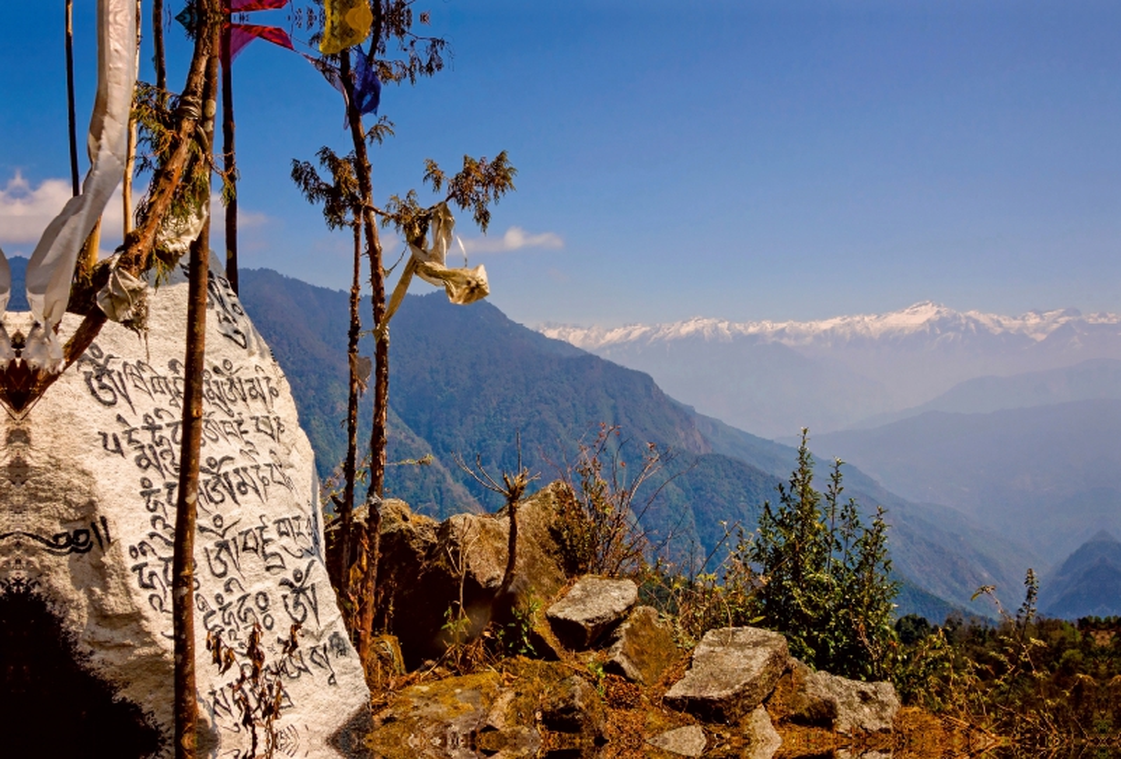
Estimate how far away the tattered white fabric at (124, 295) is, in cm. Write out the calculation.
Edges: (119, 253), (119, 322)
Actual span ≈ 36.3 cm
Span in pixels = 322 - 253 = 69 px
Focal length ≈ 730 px
Distance = focal length * actual span / span in pixels = 730 * 36.3 / 69 = 384.0 cm
